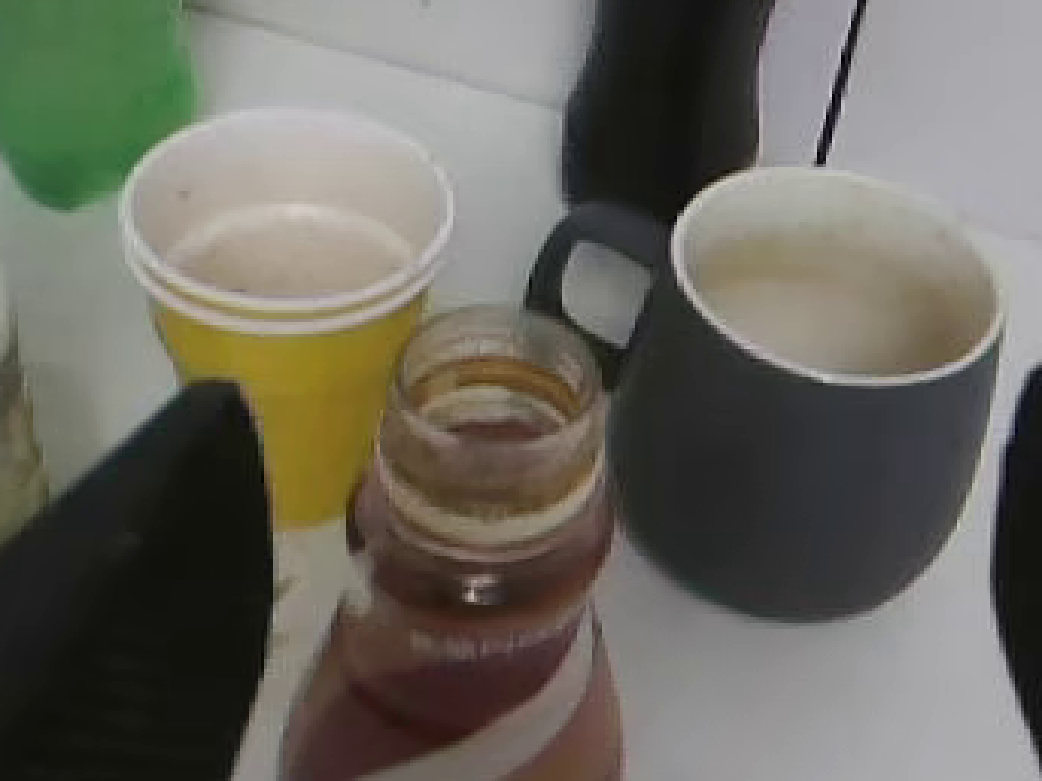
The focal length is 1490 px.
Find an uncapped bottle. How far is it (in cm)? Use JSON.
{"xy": [457, 730], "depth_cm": 20.7}
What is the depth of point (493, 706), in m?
0.206
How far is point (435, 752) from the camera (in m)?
0.208
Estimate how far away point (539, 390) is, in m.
0.195
